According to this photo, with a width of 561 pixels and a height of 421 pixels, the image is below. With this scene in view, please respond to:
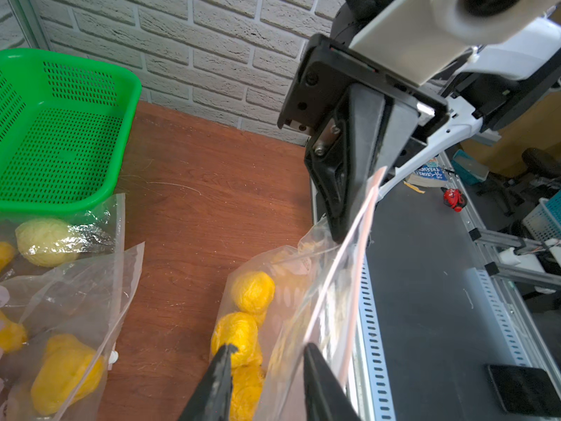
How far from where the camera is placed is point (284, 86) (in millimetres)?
627

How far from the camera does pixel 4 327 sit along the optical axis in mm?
262

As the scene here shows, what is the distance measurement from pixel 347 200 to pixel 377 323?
436 mm

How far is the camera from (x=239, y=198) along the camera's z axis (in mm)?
548

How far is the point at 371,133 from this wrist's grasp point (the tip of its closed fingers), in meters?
0.117

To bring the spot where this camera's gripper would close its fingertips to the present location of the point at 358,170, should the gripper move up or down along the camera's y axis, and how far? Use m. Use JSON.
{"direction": "up", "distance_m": 0.073}

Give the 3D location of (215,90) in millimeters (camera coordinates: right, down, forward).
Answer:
(-178, -302, 636)

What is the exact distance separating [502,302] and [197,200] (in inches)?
30.46

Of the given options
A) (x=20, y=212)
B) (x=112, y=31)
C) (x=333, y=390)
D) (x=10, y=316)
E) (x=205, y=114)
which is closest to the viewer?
(x=333, y=390)

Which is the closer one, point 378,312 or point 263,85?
point 378,312

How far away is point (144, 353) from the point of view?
13.58 inches

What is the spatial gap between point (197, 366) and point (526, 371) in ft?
2.135

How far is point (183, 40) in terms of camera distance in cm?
54.9

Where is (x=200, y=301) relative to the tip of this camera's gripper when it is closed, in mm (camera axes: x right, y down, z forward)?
(-137, 97, 313)

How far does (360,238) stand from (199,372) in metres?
0.362

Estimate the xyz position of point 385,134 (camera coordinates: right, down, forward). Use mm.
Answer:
(60, -41, 139)

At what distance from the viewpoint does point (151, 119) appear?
603 mm

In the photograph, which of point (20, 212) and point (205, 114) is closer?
point (20, 212)

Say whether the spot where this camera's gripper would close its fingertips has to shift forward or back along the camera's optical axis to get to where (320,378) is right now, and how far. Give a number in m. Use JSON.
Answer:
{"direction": "back", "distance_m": 0.023}

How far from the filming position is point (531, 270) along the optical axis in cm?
69.7

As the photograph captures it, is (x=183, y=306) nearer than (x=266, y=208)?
Yes

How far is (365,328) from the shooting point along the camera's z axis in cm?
46.4

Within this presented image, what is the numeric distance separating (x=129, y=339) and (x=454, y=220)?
33.62 inches

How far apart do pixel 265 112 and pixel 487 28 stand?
2.053 ft

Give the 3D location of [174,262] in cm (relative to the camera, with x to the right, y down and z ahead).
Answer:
(-19.9, 9.1, 42.8)

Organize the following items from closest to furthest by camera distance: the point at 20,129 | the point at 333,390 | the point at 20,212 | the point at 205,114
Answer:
1. the point at 333,390
2. the point at 20,212
3. the point at 20,129
4. the point at 205,114

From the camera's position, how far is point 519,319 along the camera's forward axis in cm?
58.9
